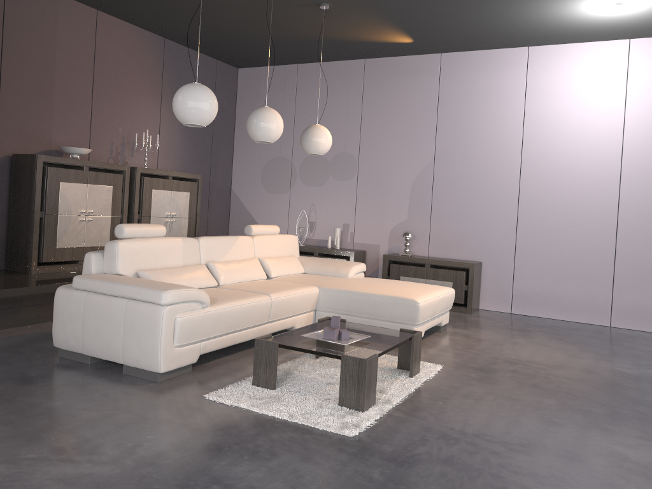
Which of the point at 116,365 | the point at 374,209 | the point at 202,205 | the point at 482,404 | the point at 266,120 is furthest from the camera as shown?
the point at 202,205

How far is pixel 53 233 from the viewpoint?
5199mm

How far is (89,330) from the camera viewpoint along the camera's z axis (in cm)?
341

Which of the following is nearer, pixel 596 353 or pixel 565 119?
pixel 596 353

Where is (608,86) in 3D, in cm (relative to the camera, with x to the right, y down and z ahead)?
(297, -137, 593)

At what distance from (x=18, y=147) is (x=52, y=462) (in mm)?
3938

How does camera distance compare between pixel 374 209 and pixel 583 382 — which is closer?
pixel 583 382

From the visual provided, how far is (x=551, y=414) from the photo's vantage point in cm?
307

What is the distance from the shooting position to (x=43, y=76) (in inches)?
215

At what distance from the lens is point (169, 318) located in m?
3.20

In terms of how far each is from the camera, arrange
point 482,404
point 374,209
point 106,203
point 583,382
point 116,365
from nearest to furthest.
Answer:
point 482,404, point 116,365, point 583,382, point 106,203, point 374,209

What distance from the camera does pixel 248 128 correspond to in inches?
179

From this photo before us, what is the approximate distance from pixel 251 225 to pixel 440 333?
1968mm

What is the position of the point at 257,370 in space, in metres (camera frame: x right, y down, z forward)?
(-0.39, 0.87, 3.20)

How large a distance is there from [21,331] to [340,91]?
187 inches

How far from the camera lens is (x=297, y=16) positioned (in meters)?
5.80

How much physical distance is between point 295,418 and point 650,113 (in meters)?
5.01

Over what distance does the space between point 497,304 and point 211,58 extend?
4.86m

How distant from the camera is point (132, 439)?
95.9 inches

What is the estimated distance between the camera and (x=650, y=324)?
5.72 m

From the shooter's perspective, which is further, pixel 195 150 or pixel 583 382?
pixel 195 150

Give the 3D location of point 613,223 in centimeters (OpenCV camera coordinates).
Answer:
(300, 7, 589)

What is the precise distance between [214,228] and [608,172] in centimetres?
498
